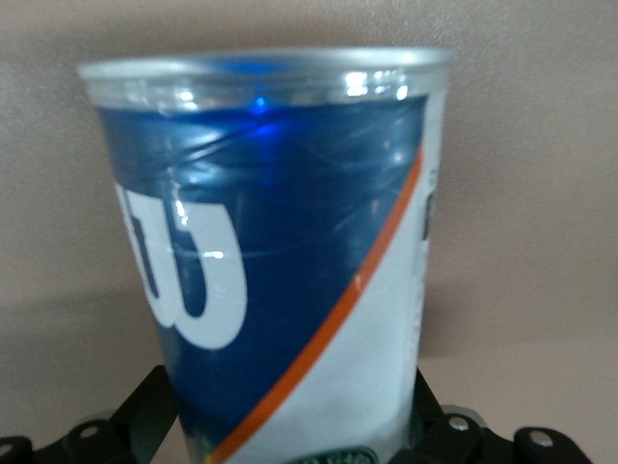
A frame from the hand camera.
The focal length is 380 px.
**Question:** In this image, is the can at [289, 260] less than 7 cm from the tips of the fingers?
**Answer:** no

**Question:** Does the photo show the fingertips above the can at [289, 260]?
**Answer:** no

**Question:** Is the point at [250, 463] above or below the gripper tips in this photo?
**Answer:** below

